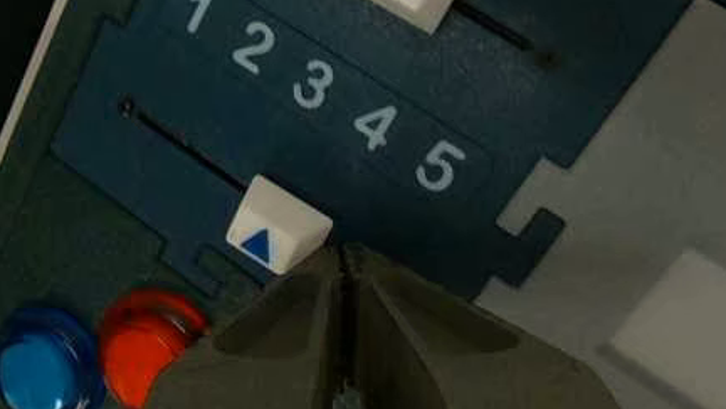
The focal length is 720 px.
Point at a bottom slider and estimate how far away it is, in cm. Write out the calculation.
Pixel: (278, 228)
Edge pixels: (256, 261), (297, 197)
Span in pixels = √((297 - 256)² + (261 - 197)²) = 76 px
True span ≈ 1.5 cm
Distance = focal length · true span / span in pixels = 720 · 1.5 / 76 = 14.2 cm
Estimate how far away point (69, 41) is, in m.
0.161
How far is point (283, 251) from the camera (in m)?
0.137
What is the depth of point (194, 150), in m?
0.156
